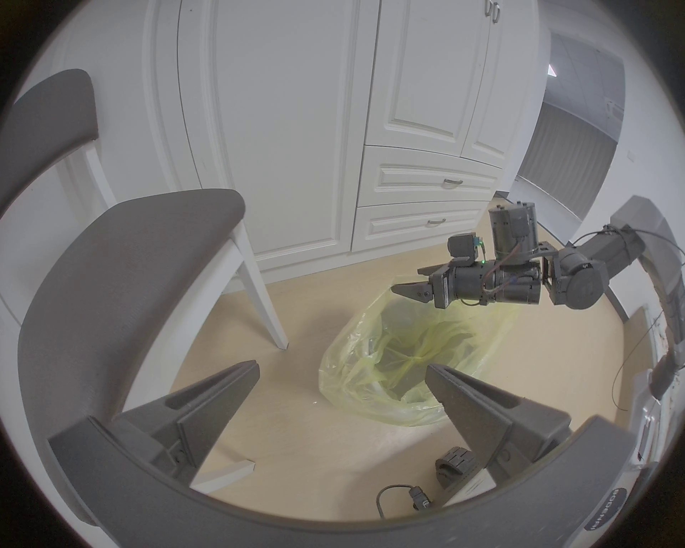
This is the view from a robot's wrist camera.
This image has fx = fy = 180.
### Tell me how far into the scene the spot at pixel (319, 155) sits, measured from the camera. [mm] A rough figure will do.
392 mm.

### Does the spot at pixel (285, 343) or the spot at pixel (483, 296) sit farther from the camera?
The spot at pixel (285, 343).

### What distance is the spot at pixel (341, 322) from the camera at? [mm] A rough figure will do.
570 mm.

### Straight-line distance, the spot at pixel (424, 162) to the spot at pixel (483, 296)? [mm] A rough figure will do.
486 mm.

